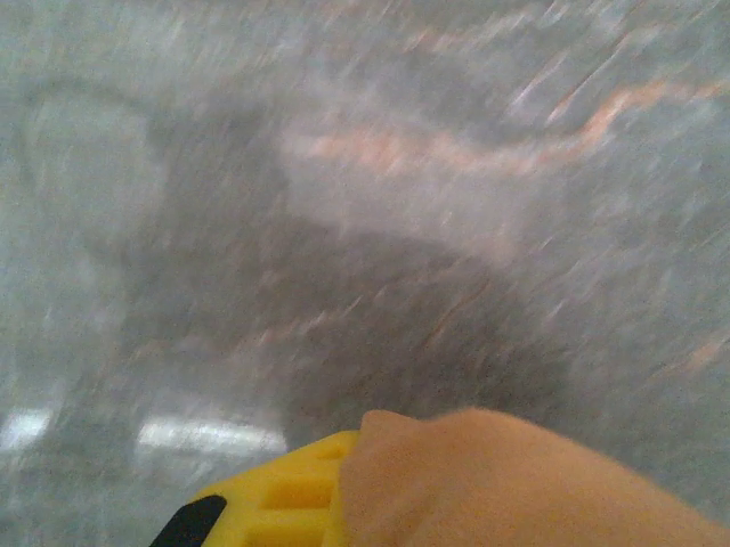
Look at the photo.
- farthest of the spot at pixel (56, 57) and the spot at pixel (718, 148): the spot at pixel (718, 148)
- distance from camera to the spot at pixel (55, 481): 12.1 cm
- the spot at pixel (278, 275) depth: 12.3 cm
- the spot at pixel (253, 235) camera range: 11.9 cm
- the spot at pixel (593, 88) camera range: 13.6 cm
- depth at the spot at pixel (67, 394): 11.6 cm
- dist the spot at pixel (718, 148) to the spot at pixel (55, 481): 23.4 cm
